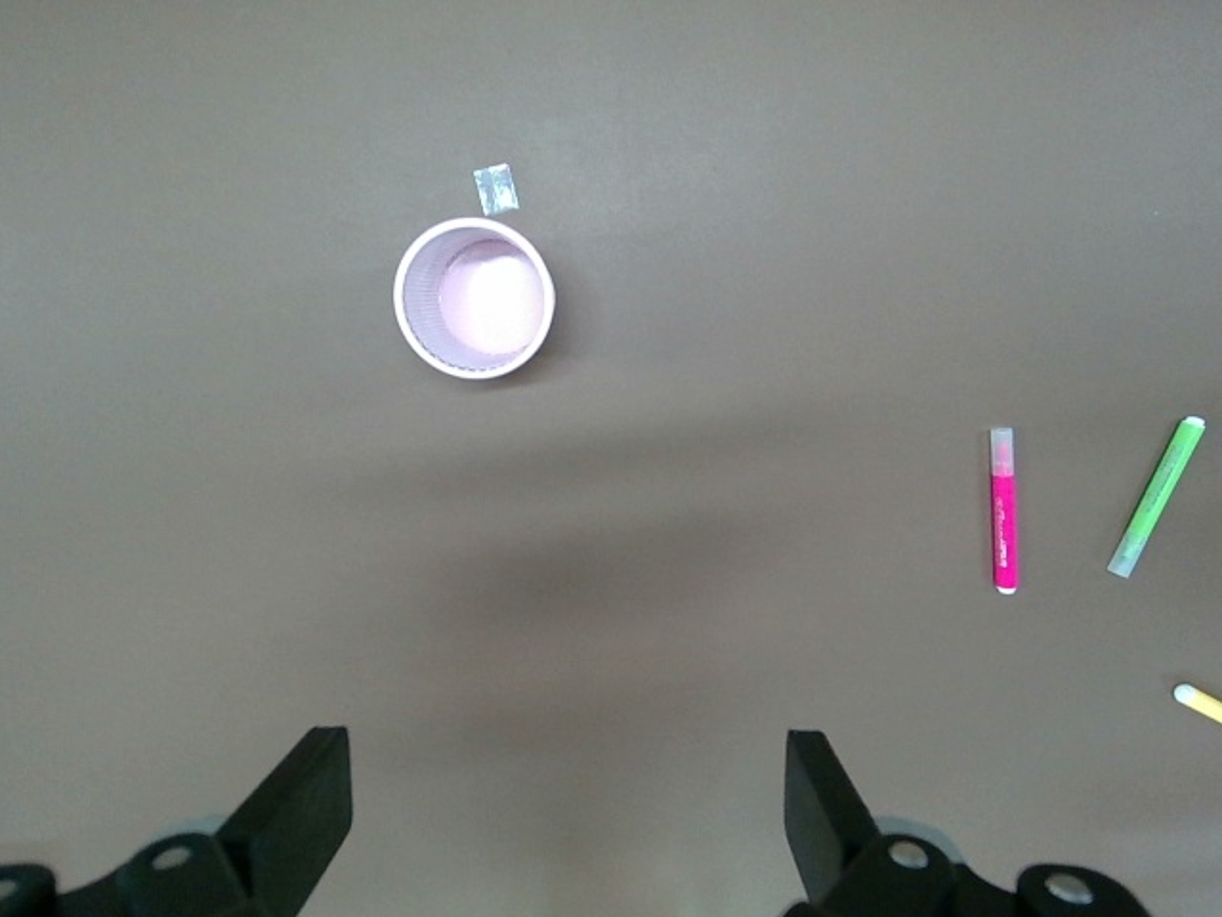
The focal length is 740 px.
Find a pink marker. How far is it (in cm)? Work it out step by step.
Position in the image: (999, 438)
Opposite edges: (1002, 428), (1006, 592)
Apparent span = sqrt((1006 - 1002)^2 + (592 - 428)^2) = 164 px
Physical span ≈ 13.2 cm
Depth = focal length * physical span / apparent span = 740 * 13.2 / 164 = 59.6 cm
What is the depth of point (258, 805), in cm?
11.9
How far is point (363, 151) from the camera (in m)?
0.479
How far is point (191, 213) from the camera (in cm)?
48.4
